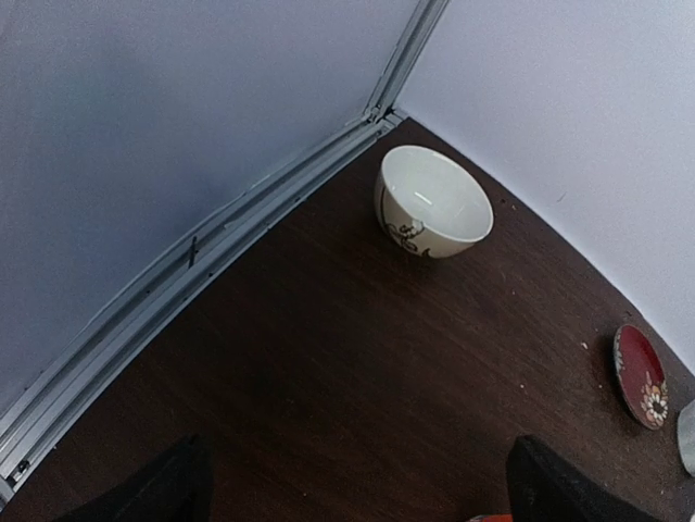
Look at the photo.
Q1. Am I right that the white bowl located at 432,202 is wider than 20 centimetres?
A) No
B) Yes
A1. A) No

